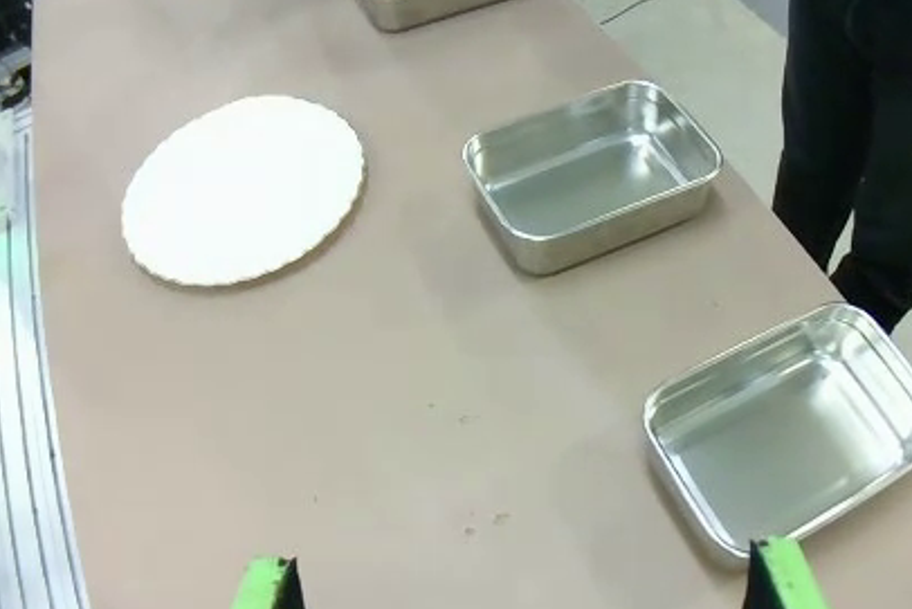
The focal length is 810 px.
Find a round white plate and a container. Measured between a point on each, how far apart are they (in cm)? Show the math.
Round white plate: at (252, 183), depth ≈ 68.7 cm
Container: at (791, 428), depth ≈ 53.1 cm
Offset across the image ≈ 46.1 cm
Depth offset = 68.7 - 53.1 = 15.6 cm
Total distance = √(offset across the image² + depth offset²) = √(46.1² + 15.6²) = 48.7 cm
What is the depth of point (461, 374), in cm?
57.3
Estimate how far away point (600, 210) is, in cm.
64.4
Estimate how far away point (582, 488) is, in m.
0.52
